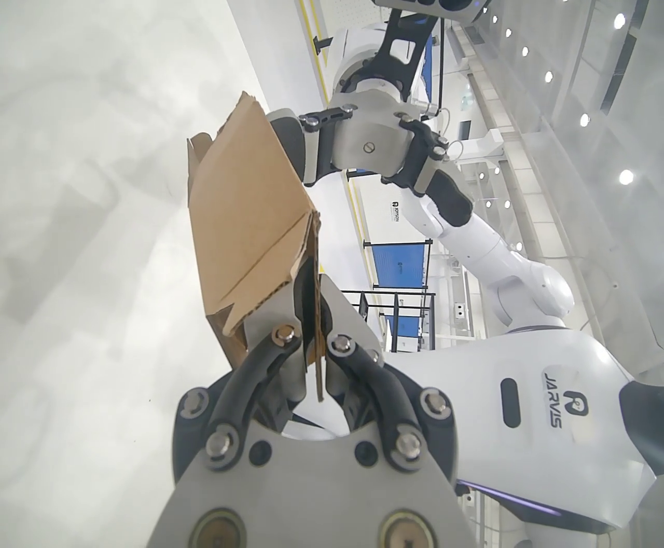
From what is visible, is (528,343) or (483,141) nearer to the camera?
(528,343)

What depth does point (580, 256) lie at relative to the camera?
3.600 m

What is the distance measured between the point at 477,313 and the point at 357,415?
217.44 inches

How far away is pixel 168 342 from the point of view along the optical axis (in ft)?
1.045

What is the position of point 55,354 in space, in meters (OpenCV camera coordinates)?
(-0.231, 0.067, 0.202)

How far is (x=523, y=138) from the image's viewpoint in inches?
179.69

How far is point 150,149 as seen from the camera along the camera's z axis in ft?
0.935

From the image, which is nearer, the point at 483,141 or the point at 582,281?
the point at 582,281

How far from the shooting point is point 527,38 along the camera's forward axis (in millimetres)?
4003

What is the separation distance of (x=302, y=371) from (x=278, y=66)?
7.438 feet

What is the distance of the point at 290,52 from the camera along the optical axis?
1869 millimetres

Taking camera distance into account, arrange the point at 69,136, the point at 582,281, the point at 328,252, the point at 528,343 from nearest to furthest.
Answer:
the point at 69,136 → the point at 528,343 → the point at 328,252 → the point at 582,281

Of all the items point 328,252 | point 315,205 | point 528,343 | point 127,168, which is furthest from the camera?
point 328,252

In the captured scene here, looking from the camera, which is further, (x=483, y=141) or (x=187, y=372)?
(x=483, y=141)

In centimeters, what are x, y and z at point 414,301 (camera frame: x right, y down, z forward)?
(142.8, 33.8, 365.0)

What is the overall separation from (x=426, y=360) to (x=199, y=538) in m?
0.514

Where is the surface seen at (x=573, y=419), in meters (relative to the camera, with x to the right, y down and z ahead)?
(0.337, 0.185, 0.295)

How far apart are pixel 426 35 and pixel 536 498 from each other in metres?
0.541

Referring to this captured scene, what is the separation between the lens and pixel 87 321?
0.229 m

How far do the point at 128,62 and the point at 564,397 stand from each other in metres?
0.679

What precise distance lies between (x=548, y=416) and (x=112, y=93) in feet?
2.134

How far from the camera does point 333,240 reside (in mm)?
2902

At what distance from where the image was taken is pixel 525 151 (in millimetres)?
4496
